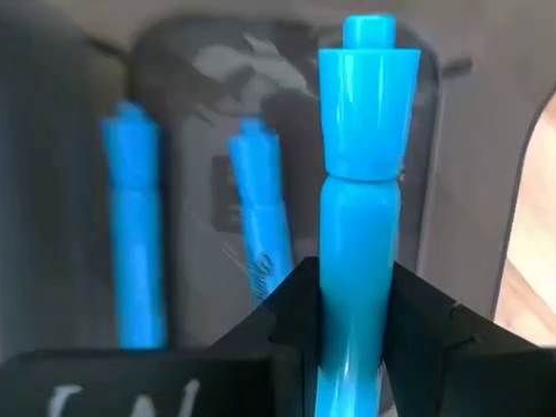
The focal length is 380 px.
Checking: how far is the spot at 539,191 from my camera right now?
0.144 metres.

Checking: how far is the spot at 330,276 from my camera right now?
0.081 metres.

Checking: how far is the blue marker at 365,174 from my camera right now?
0.074 metres.

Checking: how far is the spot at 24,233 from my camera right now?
0.167 metres.

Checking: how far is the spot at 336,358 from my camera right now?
0.085 metres.

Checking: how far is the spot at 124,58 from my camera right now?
0.147 metres.

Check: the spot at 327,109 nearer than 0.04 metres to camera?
No.

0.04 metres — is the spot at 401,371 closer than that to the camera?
No.

